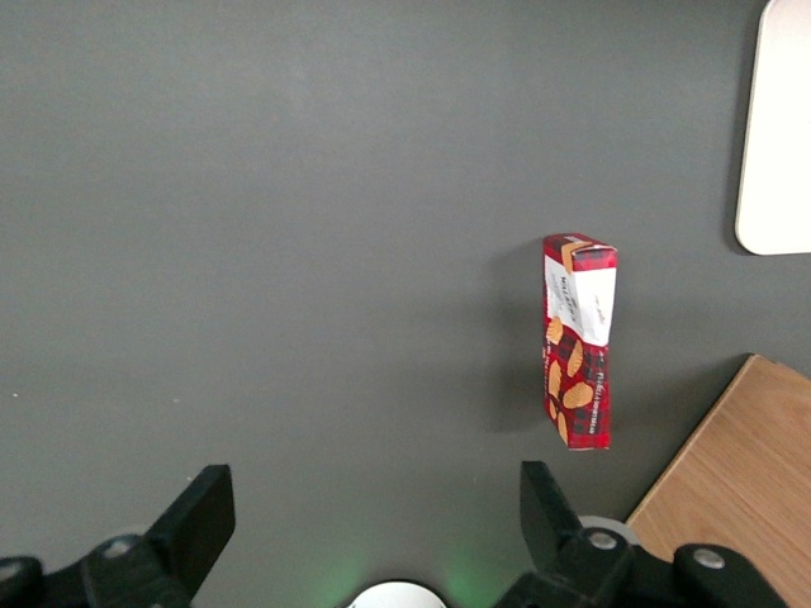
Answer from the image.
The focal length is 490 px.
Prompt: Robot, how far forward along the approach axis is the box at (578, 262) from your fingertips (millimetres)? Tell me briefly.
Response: Something like 301 mm.

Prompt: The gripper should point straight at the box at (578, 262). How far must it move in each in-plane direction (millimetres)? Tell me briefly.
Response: Jog 170 mm to the right and 47 mm up.

